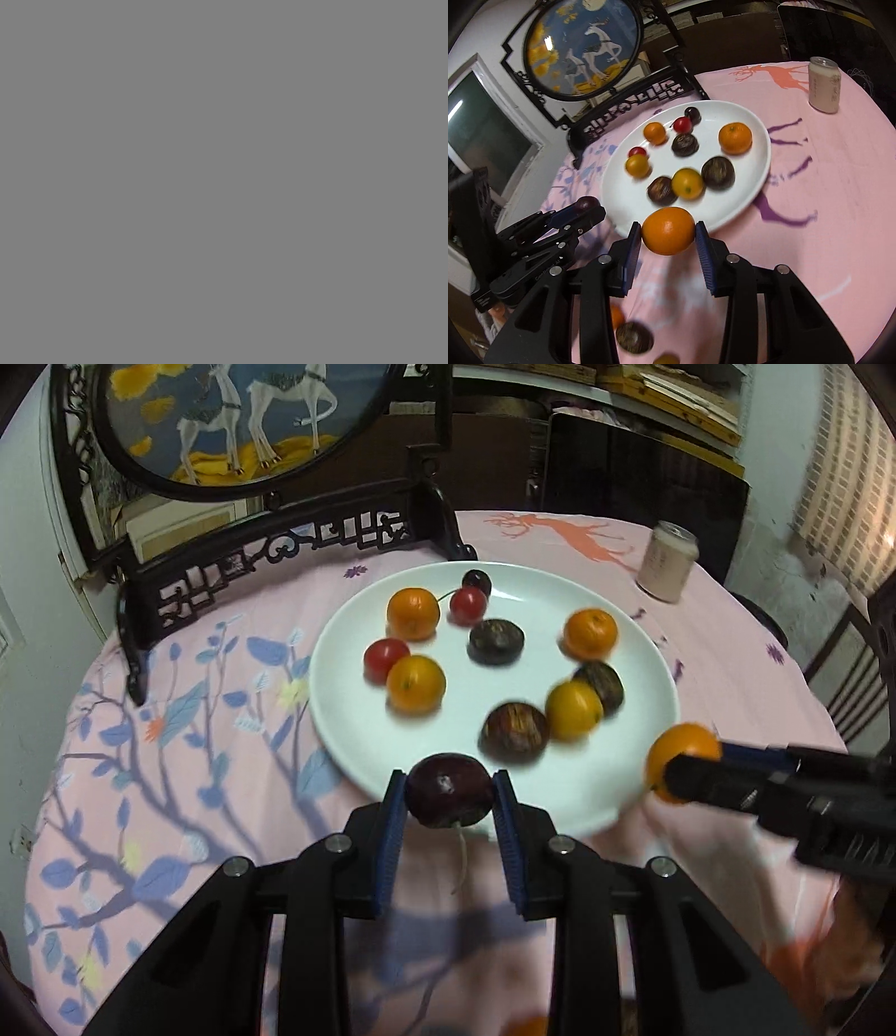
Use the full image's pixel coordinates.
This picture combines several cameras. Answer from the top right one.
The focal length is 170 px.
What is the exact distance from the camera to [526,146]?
97.4 cm

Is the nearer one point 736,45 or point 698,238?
point 698,238

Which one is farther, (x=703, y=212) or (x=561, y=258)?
(x=703, y=212)

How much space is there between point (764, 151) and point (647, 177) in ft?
0.570

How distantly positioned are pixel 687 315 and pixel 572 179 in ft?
1.379

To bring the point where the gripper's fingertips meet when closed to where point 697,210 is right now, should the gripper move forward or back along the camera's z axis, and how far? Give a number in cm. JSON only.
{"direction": "forward", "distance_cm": 6.6}

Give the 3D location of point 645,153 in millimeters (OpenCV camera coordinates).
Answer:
(-40, -49, 283)

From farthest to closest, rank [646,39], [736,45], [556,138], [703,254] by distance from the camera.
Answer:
[556,138] → [646,39] → [736,45] → [703,254]

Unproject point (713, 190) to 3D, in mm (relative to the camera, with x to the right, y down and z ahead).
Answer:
(52, 9, 201)

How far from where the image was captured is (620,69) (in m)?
0.324

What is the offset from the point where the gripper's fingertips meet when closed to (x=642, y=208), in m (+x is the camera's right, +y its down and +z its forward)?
(-0.039, -0.002, 0.106)

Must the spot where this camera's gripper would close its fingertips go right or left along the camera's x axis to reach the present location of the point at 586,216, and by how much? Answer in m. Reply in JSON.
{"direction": "left", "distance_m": 0.084}

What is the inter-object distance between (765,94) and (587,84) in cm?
39.8

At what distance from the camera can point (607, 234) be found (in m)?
0.241

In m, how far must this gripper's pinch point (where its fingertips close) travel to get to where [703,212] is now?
0.072

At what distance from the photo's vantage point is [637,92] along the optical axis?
14.64 inches

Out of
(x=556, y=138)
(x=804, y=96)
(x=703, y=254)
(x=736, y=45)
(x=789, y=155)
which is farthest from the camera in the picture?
(x=556, y=138)

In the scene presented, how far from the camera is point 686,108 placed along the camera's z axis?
0.283 meters

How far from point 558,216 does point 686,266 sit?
153mm

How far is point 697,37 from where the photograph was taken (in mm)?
715

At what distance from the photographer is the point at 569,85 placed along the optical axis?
0.319m

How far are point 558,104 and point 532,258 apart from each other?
142.2cm

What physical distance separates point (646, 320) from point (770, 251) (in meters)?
0.153

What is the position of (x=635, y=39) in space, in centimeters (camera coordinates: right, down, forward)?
(-7.6, -31.6, 27.6)

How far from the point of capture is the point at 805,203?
5.69 inches

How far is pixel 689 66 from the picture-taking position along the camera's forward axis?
2.885ft

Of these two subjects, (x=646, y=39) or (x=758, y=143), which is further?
(x=646, y=39)
